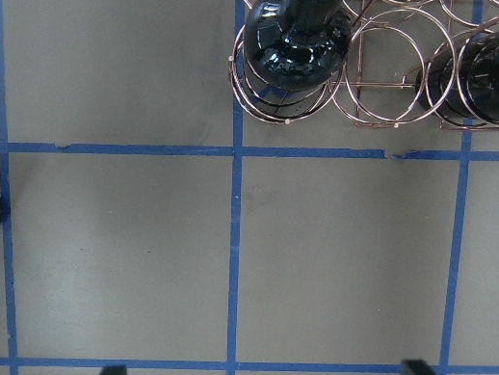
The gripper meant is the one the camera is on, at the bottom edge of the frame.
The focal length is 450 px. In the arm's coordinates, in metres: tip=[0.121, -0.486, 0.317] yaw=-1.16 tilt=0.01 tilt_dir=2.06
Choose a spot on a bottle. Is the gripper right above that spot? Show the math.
Bottle: at (297, 25)
Spot straight below the gripper: (243, 235)
Gap right in the image ~ 0.029 m
Gap up in the image ~ 0.153 m
Image right, in the arm's axes = (cos(yaw), sin(yaw)) = (cos(-1.16), sin(-1.16)) = (0.399, -0.917)
Image up, in the arm's axes = (-sin(yaw), cos(yaw)) = (0.917, 0.399)
Move = gap right * image right + gap up * image up = 0.029 * (0.399, -0.917) + 0.153 * (0.917, 0.399) = (0.152, 0.034) m
New position = tip + move = (0.121, -0.486) + (0.152, 0.034) = (0.273, -0.452) m
Length of the move = sqrt(0.152**2 + 0.034**2) = 0.156 m
Lined up (within 0.02 m)? 0.156 >= 0.02, so no
